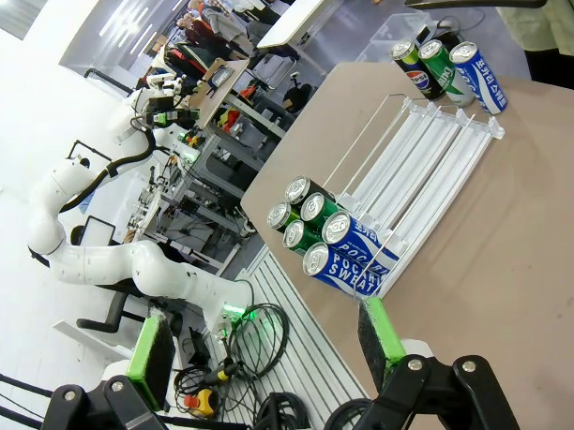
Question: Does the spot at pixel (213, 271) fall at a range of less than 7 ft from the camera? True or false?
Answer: false

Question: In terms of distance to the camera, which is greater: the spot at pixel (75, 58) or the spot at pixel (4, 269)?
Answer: the spot at pixel (75, 58)

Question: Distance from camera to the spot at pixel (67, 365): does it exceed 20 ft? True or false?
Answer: false

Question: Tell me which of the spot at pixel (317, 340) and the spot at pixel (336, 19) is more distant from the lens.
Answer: the spot at pixel (336, 19)

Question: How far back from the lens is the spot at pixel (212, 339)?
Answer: 3.6 ft

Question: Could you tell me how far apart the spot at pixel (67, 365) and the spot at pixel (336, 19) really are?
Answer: 16.0 ft

